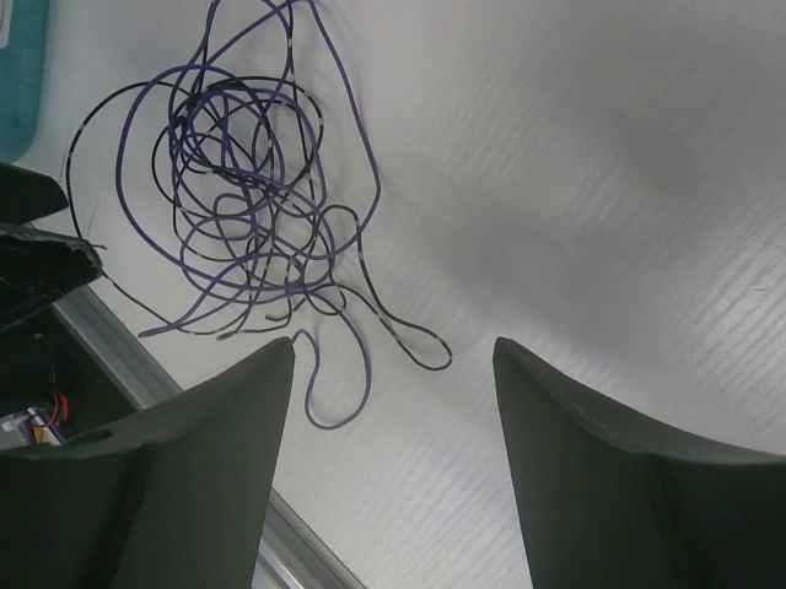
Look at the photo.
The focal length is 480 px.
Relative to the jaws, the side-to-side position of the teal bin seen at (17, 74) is 233 millimeters to the left.
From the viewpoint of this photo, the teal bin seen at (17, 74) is 294 millimeters away.
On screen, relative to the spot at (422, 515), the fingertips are higher.
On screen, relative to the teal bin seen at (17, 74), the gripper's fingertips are lower.
